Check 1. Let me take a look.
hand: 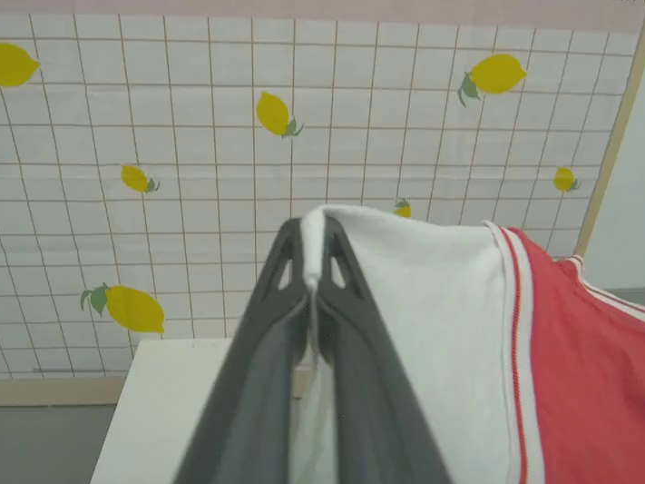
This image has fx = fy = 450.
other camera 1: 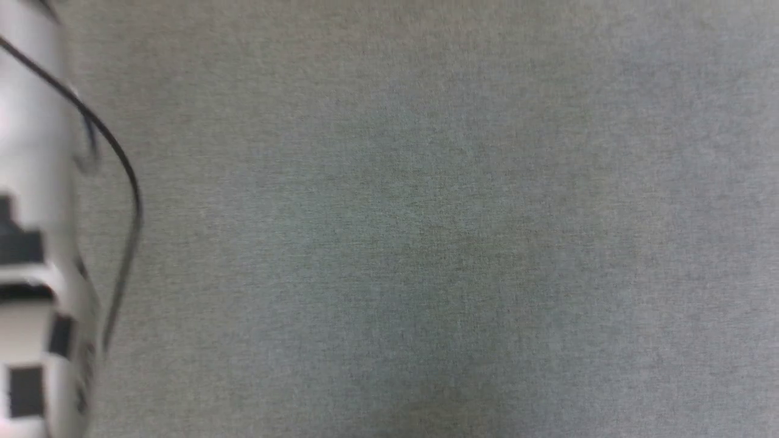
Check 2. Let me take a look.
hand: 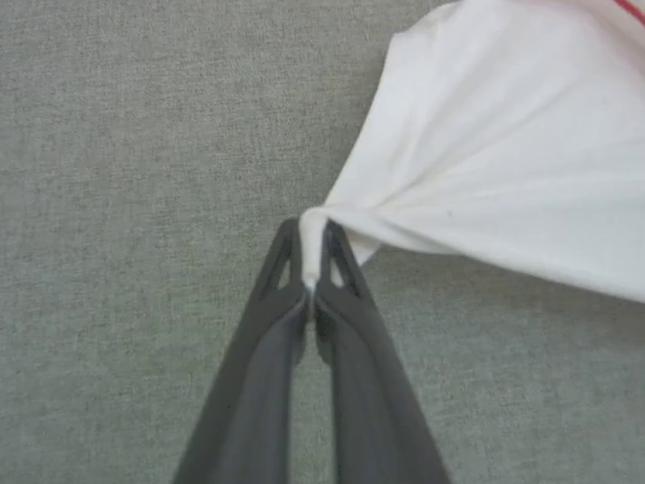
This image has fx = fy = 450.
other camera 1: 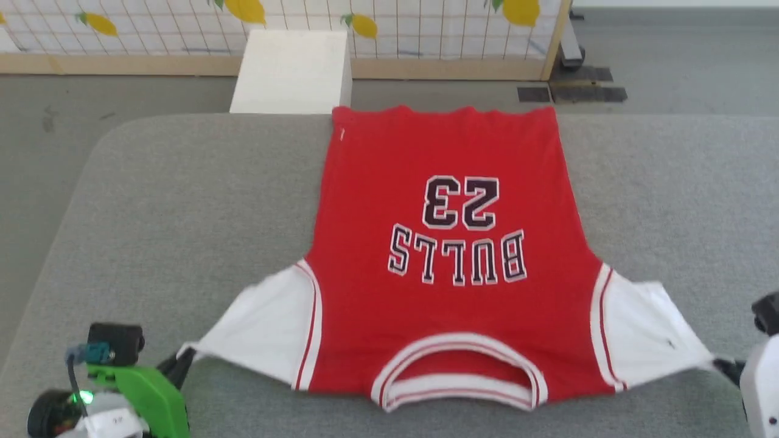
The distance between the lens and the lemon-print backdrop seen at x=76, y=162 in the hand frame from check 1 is 53.1 centimetres.
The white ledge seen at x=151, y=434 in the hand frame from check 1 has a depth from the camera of 55.3 centimetres.
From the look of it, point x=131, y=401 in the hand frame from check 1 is 59.5 centimetres from the camera.
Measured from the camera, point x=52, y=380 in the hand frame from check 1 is 70.5 centimetres away.
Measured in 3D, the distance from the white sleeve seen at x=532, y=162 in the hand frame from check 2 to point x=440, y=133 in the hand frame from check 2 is 3.2 centimetres.
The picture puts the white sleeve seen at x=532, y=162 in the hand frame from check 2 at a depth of 15.1 centimetres.
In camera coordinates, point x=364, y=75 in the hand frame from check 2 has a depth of 16.7 centimetres.
